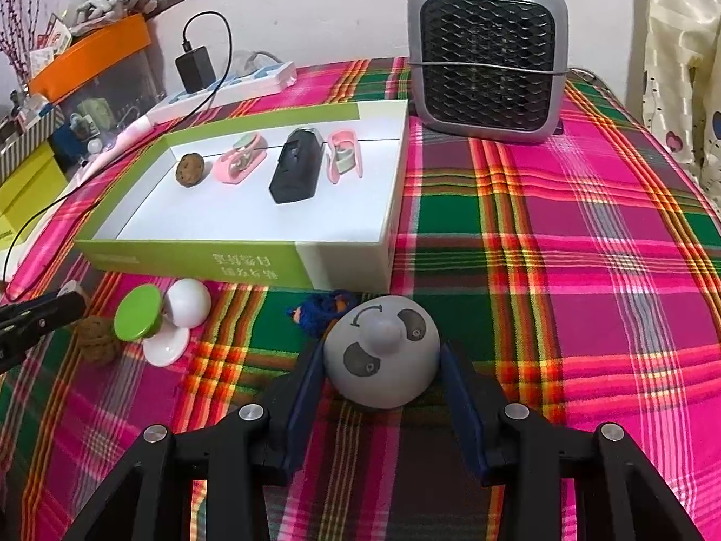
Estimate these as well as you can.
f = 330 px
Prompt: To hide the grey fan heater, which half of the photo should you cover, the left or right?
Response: Right.

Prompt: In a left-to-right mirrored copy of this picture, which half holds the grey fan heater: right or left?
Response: Left.

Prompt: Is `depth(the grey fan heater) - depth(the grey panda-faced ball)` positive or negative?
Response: Positive.

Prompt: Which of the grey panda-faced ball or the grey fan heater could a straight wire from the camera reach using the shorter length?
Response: The grey panda-faced ball.

